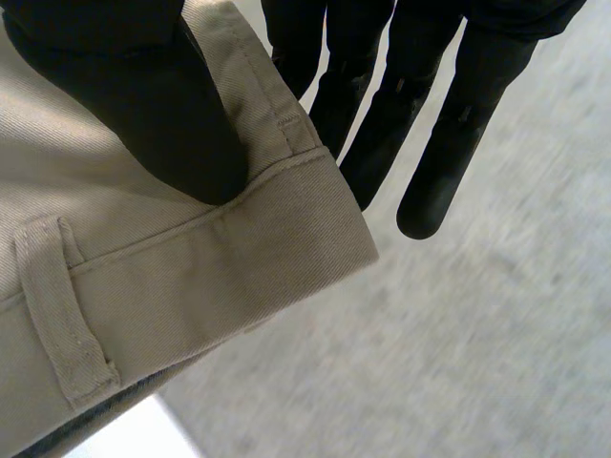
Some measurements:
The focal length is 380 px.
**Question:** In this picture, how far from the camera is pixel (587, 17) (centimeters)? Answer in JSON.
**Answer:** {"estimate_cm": 60.9}

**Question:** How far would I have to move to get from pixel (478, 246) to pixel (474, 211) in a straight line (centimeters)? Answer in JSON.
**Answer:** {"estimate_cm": 5.8}

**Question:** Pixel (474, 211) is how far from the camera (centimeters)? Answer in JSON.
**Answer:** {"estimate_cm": 61.6}

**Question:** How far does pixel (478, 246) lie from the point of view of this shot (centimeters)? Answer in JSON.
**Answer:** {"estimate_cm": 60.9}

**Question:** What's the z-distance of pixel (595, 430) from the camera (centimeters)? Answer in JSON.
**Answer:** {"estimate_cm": 54.8}

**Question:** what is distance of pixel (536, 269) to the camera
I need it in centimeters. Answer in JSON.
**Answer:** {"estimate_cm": 58.9}

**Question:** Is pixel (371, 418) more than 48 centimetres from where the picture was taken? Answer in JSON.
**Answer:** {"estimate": true}

